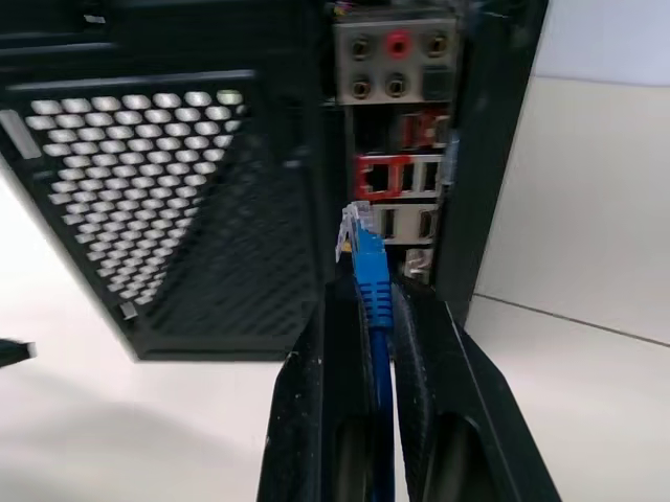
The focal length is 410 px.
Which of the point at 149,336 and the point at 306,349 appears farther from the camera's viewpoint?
the point at 149,336

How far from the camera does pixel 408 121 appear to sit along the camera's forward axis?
0.142 m

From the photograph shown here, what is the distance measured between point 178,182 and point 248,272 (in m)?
0.054

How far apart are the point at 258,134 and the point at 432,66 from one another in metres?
0.061

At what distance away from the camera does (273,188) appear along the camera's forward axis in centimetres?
16.0

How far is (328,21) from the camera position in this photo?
121 mm

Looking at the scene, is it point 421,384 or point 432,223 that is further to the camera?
point 432,223

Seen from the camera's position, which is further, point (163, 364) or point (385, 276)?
point (163, 364)

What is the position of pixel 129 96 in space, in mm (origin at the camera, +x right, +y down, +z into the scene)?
(-66, -51, 136)

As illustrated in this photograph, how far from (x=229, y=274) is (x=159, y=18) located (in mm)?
109

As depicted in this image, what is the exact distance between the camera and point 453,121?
0.458 feet

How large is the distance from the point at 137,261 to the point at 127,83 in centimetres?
8.6

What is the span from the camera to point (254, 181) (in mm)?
157

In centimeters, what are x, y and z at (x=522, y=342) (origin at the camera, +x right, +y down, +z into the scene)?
(11.1, 5.3, 23.7)

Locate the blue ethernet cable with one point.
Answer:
[369,260]

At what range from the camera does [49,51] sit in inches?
5.01

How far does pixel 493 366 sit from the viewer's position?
0.067 meters

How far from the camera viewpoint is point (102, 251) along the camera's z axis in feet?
0.610
